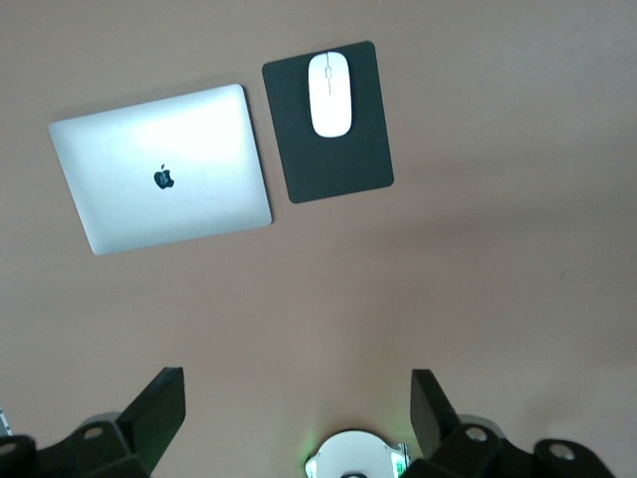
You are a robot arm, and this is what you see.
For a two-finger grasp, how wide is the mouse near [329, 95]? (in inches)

2.3 inches

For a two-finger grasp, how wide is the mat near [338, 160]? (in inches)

6.4 inches

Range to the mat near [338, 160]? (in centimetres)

58.6 centimetres

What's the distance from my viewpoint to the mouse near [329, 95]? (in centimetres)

54.0 centimetres

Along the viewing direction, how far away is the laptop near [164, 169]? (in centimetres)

58.9 centimetres

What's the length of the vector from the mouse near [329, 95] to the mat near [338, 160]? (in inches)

3.8 inches

